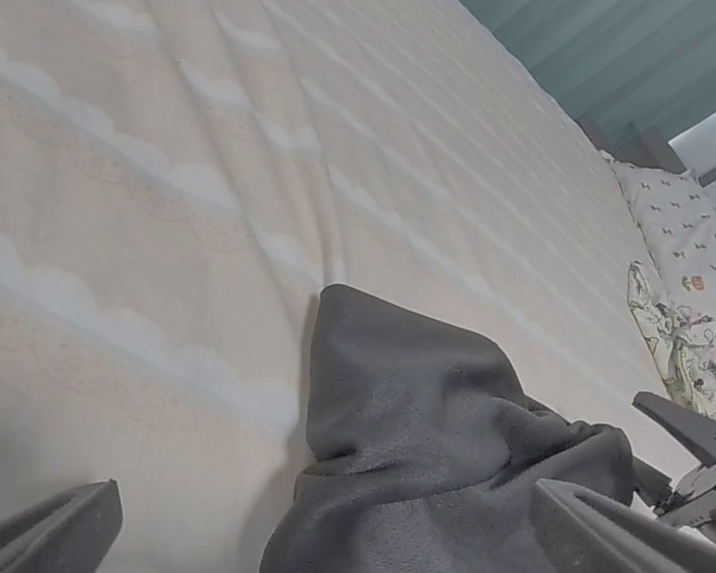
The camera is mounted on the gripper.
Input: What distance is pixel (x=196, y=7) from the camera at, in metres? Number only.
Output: 0.239
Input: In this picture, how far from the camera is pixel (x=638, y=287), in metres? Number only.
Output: 0.774
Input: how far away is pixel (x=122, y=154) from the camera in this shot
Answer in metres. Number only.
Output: 0.163
